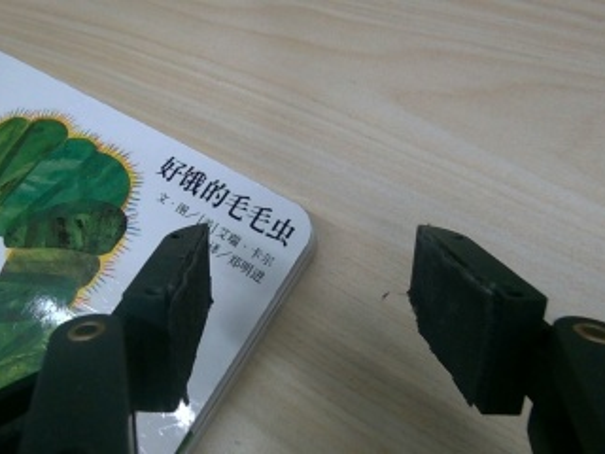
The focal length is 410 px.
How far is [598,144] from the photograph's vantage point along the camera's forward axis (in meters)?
0.140

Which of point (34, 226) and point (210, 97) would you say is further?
point (210, 97)

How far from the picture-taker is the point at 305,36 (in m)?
0.172

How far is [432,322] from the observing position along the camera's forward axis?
0.089 m

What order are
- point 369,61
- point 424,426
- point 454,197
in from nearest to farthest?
point 424,426, point 454,197, point 369,61

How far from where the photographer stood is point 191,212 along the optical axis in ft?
0.426

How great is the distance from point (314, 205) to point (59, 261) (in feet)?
0.282

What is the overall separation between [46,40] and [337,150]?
0.522 ft

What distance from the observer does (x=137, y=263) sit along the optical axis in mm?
124

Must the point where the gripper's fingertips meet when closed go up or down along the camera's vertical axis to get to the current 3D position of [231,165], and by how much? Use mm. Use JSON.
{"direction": "up", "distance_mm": 30}

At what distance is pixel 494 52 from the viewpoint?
6.21 inches

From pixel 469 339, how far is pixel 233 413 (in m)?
0.077

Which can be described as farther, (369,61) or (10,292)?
(369,61)

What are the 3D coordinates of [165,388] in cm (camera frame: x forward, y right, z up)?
(7.0, -2.4, -2.8)

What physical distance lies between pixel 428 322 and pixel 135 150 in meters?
0.110

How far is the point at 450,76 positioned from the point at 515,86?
0.022 m

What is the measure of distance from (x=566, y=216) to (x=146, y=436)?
142mm

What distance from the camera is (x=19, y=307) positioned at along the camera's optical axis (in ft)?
0.402

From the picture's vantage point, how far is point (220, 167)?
13.5cm

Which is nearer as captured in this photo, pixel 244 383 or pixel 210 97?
pixel 244 383

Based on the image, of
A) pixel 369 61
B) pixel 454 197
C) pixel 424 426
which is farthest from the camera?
pixel 369 61

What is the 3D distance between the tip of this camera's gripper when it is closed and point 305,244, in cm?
1.3

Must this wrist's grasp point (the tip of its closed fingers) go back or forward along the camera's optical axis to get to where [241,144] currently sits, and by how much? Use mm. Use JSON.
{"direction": "forward", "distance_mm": 44}

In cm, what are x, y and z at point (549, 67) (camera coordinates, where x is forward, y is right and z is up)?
(15.2, 8.8, 5.7)

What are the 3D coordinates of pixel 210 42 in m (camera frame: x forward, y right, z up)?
(0.178, -0.041, 0.081)

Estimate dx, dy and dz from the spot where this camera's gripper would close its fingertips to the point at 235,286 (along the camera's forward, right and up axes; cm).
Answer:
(1.0, -2.1, -1.1)

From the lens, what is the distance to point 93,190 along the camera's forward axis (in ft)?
0.444
